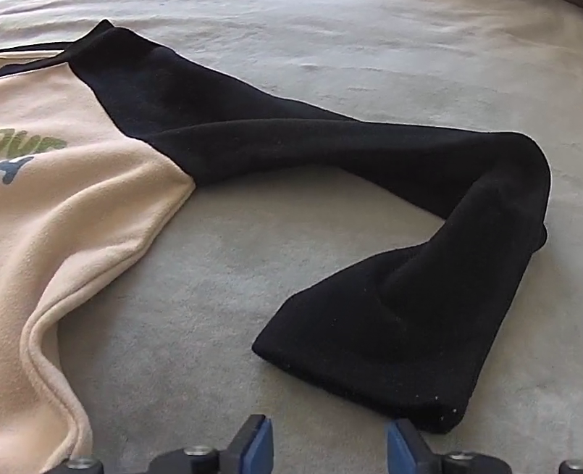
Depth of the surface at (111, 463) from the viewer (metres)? 0.187
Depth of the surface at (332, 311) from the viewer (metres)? 0.230
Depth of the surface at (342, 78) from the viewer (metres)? 0.392
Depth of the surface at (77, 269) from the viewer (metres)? 0.244
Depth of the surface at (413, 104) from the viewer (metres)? 0.377
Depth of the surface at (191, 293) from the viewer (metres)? 0.246
